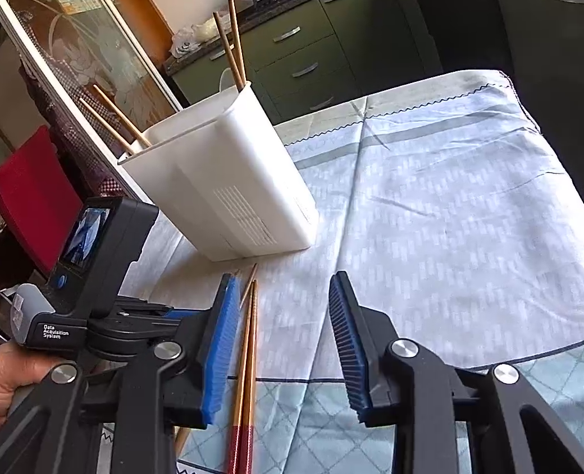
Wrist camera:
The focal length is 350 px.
deeper of the point at (87, 293) and the point at (23, 186)	the point at (23, 186)
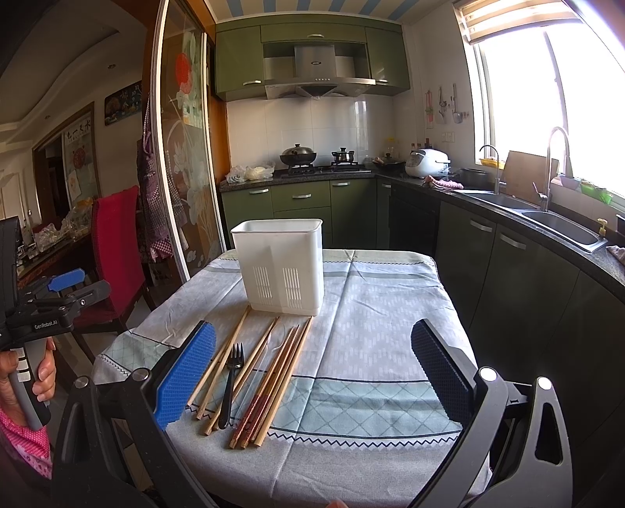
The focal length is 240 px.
deeper of the point at (161, 224) and the point at (408, 122)	the point at (408, 122)
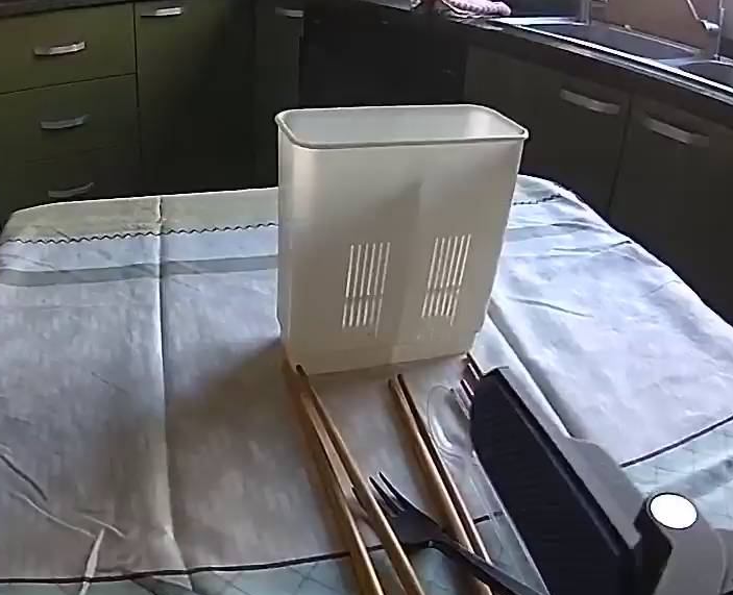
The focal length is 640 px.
deeper of the point at (594, 79) and the point at (677, 383)	the point at (594, 79)
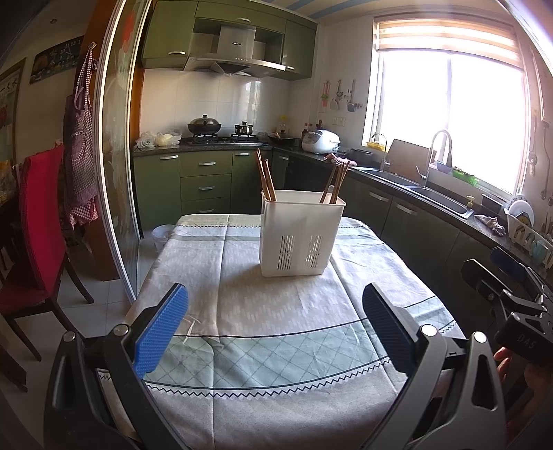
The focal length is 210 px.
deeper of the point at (235, 210) and the point at (203, 239)	the point at (235, 210)
